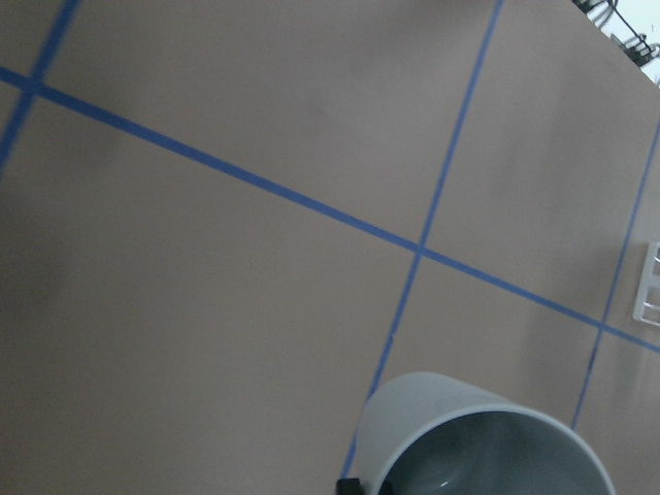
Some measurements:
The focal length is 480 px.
**Question:** Which is farther from the spot the photo was taken from, the spot at pixel [541, 158] or the spot at pixel [590, 380]?
**Answer:** spot at pixel [590, 380]

**Question:** Estimate how far from the lens the spot at pixel [534, 449] is. I need it in centimeters. Leave out the unit.
**Answer:** 19.5

**Question:** In this picture, how far from the camera is the spot at pixel [182, 387]? I need it in centimeters. Leave out the unit.
**Answer:** 42.5

**Question:** Need the closer of the spot at pixel [35, 460] and the spot at pixel [647, 97] to the camera.
**Answer:** spot at pixel [35, 460]

**Question:** what is distance of the spot at pixel [204, 359] to the camera
I need it in centimeters. Leave out the unit.
**Answer:** 43.3

**Question:** Using depth, how far is the spot at pixel [534, 449] from the spot at pixel [35, 460]? I need it in centimeters. Leave out the unit.
**Answer:** 37.0

**Question:** Please compute the straight-line distance between the spot at pixel [182, 387] and the spot at pixel [590, 380]. I need it in centimeters. Leave out the unit.
**Answer:** 62.1

